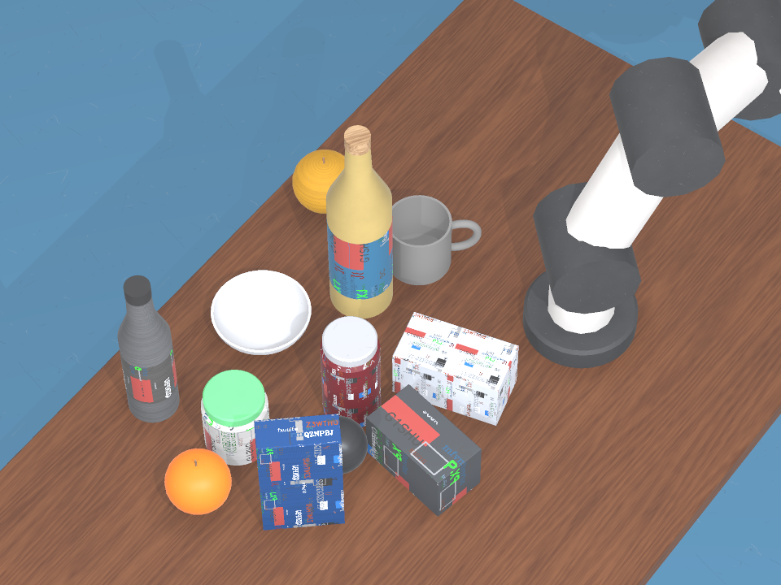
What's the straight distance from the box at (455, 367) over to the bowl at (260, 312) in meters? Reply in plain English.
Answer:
Approximately 0.27 m.
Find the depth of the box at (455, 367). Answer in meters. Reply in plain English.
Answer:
It's about 2.94 m away.
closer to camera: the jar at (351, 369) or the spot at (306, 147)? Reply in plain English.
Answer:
The jar at (351, 369) is nearer the lens.
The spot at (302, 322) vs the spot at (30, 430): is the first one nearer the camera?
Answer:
yes
